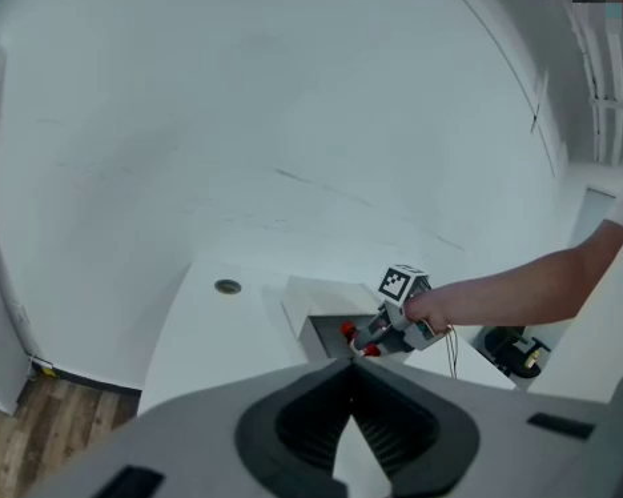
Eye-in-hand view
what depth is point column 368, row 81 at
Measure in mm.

485

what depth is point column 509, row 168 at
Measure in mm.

729

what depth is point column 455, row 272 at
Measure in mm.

891

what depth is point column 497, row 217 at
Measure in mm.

835

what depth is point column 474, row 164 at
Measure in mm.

669

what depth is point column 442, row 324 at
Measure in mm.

280

